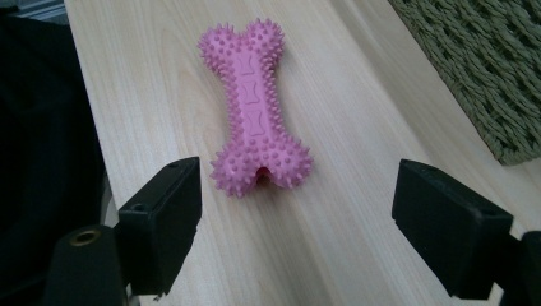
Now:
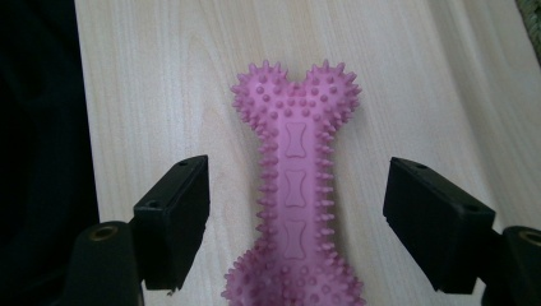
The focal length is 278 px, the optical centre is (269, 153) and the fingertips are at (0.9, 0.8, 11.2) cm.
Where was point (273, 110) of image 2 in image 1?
[228, 49]
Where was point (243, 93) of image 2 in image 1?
[205, 43]
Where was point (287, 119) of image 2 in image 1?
[238, 53]
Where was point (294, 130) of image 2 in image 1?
[243, 59]
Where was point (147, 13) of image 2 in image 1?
[126, 18]
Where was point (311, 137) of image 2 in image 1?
[256, 61]
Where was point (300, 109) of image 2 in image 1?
[245, 46]
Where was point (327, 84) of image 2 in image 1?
[260, 29]
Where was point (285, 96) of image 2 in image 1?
[234, 40]
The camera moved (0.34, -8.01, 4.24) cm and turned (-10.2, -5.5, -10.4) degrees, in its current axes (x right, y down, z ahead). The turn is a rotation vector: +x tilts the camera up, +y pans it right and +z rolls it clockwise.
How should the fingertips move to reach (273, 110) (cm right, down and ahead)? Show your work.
In image 1: (228, 49)
Lens distortion: small
Corrected for the turn = (228, 49) rotated by (10.2, 5.5, 10.4) degrees = (278, -15)
Disparity in y = -15 - 110 = -125 px
Pixels from centre = -15 - 153 = -168 px
Depth = (focal length * move down - pixels from centre * move ahead) / disparity = (278 * (-8.01) - (-168) * 4.24) / (-125) = (-2226.78 - (-712.32)) / (-125) = -1514.46 / (-125) = 12.1 cm
Right of the camera = (x - centre x) * depth / focal length = (273 - 269) * 12.1 / 278 = 0.2 cm
Down from the camera = (y - centre y) * depth / focal length = (110 - 153) * 12.1 / 278 = -1.9 cm
From the fingertips = (right, down, depth) - fingertips = (0.2, -1.9, 12.1) - (0.9, 0.8, 11.2) = (-0.7, -2.7, 0.9) cm
Is that point where the fingertips would close? no
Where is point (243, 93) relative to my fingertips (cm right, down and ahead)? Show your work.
In image 1: (205, 43)
Lens distortion: small
Corrected for the turn = (205, 43) rotated by (10.2, 5.5, 10.4) degrees = (255, -25)
Disparity in y = -25 - 93 = -118 px
Pixels from centre = -25 - 153 = -178 px
Depth = (focal length * move down - pixels from centre * move ahead) / disparity = (278 * (-8.01) - (-178) * 4.24) / (-118) = (-2226.78 - (-754.72)) / (-118) = -1472.06 / (-118) = 12.5 cm
Right of the camera = (x - centre x) * depth / focal length = (243 - 269) * 12.5 / 278 = -1.2 cm
Down from the camera = (y - centre y) * depth / focal length = (93 - 153) * 12.5 / 278 = -2.7 cm
From the fingertips = (right, down, depth) - fingertips = (-1.2, -2.7, 12.5) - (0.9, 0.8, 11.2) = (-2.1, -3.5, 1.3) cm
Is that point where the fingertips would close? no
